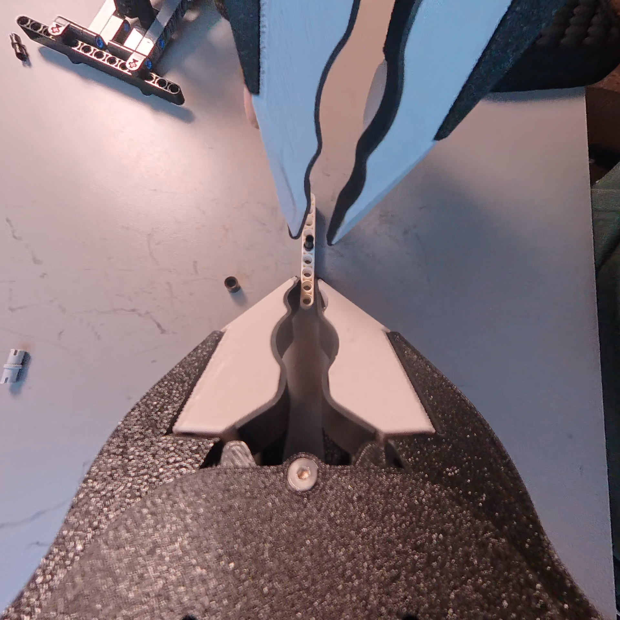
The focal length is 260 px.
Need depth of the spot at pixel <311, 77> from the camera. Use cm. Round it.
8 cm

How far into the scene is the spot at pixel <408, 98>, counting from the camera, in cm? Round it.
9 cm

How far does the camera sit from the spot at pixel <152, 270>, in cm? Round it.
15 cm

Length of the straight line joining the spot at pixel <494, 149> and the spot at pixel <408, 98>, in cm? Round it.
16 cm

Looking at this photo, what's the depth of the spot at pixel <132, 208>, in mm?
152 mm

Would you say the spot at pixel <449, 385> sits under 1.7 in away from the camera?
No

